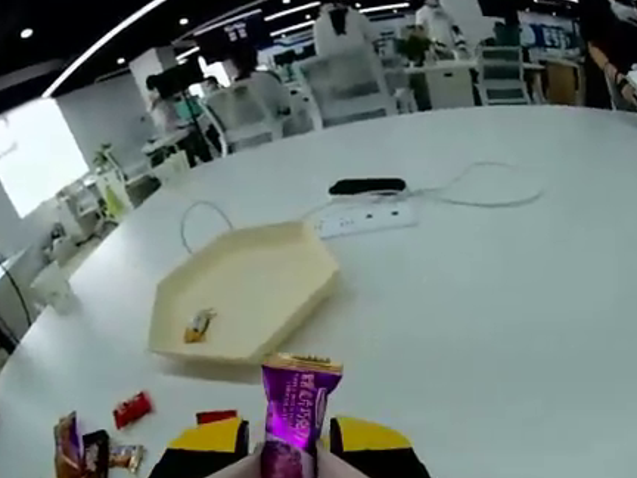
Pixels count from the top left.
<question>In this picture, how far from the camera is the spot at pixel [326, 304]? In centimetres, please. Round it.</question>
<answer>28 cm</answer>
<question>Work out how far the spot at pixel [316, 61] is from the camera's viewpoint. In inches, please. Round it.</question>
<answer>58 in</answer>
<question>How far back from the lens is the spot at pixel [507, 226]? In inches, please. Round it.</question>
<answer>12 in</answer>
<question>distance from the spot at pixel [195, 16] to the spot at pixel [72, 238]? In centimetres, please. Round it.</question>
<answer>423 cm</answer>
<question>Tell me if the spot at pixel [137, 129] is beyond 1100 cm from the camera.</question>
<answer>nope</answer>
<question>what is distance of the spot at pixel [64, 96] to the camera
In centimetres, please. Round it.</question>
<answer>362 cm</answer>
